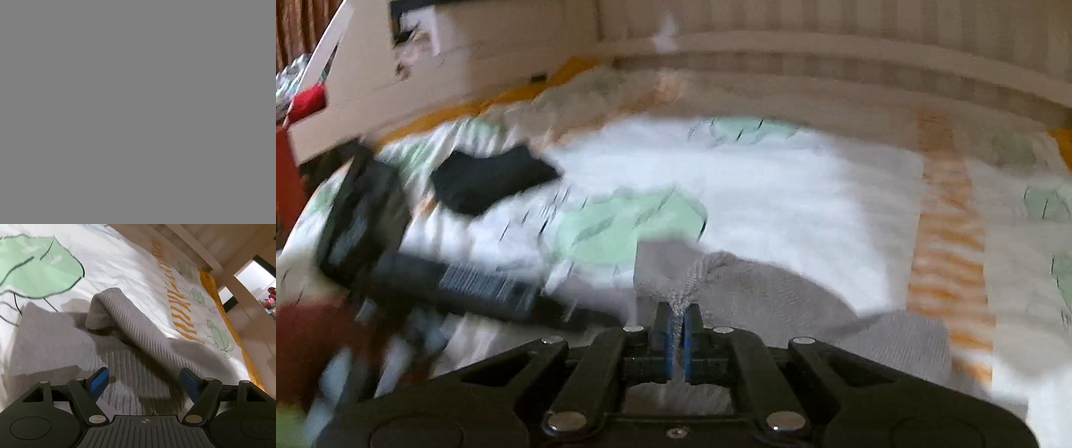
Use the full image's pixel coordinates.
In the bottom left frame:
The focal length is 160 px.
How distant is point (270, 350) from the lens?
2.133 ft

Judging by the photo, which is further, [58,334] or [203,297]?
[203,297]

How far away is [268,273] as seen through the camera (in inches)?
30.33

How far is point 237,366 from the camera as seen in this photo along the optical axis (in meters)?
0.546

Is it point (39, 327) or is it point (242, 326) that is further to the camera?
point (242, 326)

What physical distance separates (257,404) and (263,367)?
0.853 meters

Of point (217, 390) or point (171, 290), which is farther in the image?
point (171, 290)

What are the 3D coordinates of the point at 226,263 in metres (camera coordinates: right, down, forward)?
(0.704, -0.578, 1.071)

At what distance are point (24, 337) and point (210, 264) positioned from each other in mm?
1251

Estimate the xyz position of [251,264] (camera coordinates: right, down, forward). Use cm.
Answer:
(92.1, -58.4, 100.5)

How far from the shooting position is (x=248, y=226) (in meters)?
0.818

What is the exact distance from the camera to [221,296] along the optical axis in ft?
3.502

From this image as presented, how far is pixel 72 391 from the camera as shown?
83 millimetres

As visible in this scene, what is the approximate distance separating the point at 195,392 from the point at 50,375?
0.419ft

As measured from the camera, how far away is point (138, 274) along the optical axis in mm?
469

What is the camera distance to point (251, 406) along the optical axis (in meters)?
0.059

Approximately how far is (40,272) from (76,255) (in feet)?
0.472

